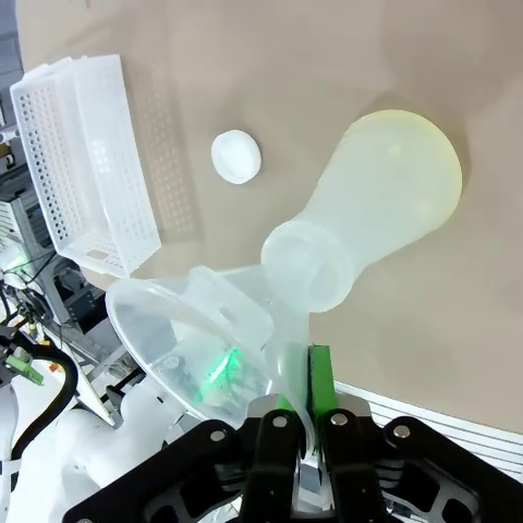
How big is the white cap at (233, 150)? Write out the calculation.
Real span ~ 5.3 cm
Edges: (224, 133), (248, 180)
Span in the image = sqrt((248 - 224)**2 + (180 - 133)**2) = 53 px
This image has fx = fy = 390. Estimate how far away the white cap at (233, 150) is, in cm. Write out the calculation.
Distance = focal length * real span / span in the image = 390 * 5.3 / 53 = 39.0 cm
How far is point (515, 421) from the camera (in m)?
0.363
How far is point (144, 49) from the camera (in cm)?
37.1
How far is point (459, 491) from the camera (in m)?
0.084
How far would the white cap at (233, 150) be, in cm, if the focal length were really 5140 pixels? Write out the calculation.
Distance = focal length * real span / span in the image = 5140 * 5.3 / 53 = 514.0 cm
